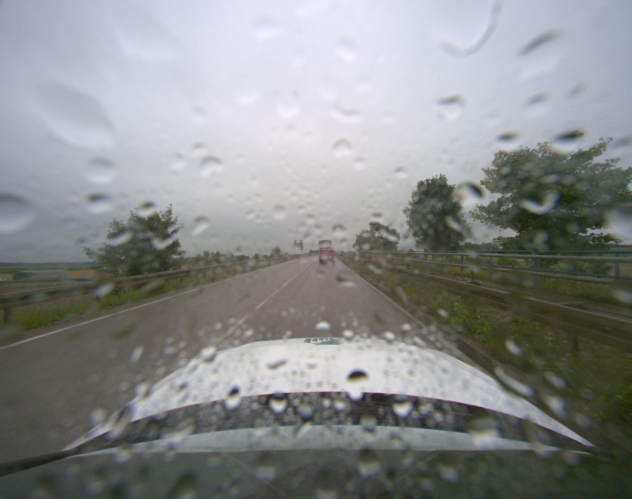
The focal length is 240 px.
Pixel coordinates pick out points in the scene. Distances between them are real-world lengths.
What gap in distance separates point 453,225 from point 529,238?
29.5ft

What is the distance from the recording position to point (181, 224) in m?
16.1

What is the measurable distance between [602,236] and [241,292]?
14071 mm

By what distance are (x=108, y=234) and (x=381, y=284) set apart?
16.0m

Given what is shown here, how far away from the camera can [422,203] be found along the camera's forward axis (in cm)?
1968

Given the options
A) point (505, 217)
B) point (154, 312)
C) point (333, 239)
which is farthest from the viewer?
point (333, 239)

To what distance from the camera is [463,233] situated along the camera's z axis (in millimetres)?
18038

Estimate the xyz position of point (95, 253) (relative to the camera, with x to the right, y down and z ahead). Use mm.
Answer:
(-12501, 279, 13168)

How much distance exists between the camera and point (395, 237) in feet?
120

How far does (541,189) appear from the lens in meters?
9.26

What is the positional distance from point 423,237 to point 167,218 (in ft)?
64.8

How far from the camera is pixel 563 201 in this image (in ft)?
26.9

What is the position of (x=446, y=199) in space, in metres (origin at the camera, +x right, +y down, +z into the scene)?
(10.08, -3.85, 18.86)

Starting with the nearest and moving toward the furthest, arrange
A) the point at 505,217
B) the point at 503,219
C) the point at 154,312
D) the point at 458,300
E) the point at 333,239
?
the point at 458,300 → the point at 154,312 → the point at 505,217 → the point at 503,219 → the point at 333,239

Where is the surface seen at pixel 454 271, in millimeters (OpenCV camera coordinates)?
(6761, 1183, 11938)

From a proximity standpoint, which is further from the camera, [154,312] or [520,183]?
[520,183]

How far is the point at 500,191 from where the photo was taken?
33.9 ft

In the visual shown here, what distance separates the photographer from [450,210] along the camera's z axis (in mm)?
18782

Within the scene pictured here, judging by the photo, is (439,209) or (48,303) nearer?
(48,303)

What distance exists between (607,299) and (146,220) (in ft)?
67.1

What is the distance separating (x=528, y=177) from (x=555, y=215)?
6.39 feet

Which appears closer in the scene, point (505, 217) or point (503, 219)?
point (505, 217)

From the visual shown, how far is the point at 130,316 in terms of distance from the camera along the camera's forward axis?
5.69m
